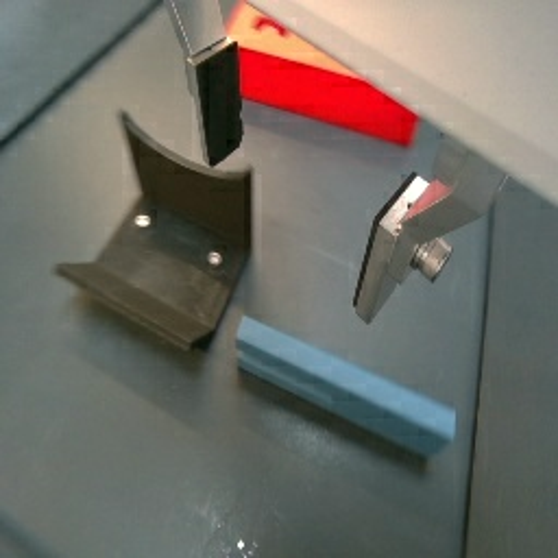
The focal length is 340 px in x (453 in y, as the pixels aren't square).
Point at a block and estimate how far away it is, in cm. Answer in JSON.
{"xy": [413, 421], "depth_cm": 21.8}
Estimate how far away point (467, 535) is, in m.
0.220
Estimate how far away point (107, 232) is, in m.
0.320
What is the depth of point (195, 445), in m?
0.242
